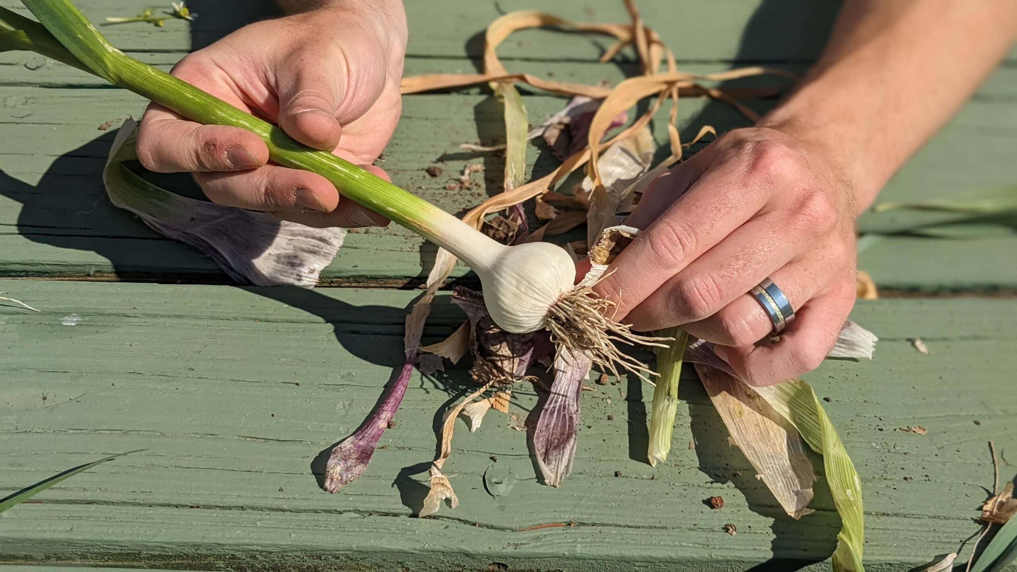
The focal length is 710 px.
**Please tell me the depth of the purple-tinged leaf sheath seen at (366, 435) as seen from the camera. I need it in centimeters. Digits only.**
26.4

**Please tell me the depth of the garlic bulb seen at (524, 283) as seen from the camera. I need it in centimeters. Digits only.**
24.9

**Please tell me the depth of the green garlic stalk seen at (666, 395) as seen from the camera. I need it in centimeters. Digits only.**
27.8

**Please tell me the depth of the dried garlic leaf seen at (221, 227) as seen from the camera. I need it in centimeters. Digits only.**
31.1

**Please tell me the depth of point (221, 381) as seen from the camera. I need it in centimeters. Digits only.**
27.5

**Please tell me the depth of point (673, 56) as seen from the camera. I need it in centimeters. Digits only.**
40.1

